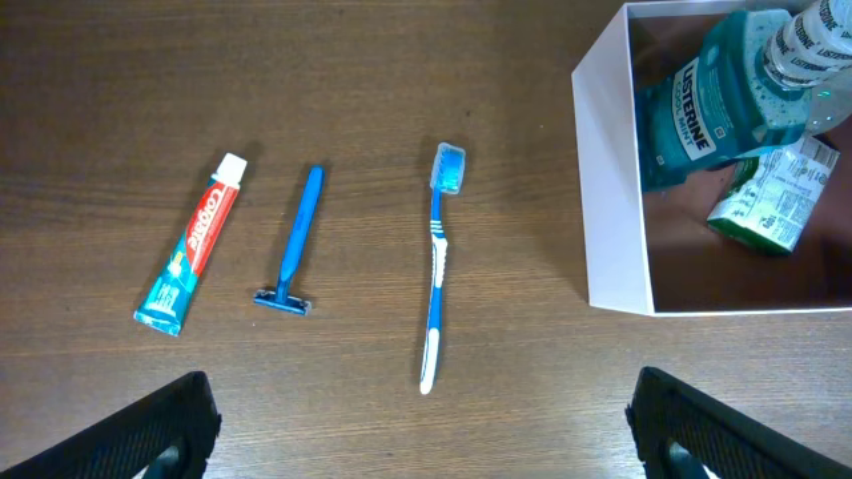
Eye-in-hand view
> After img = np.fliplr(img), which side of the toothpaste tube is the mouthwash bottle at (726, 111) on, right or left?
Left
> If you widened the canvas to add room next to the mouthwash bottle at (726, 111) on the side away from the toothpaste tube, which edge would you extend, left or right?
Right
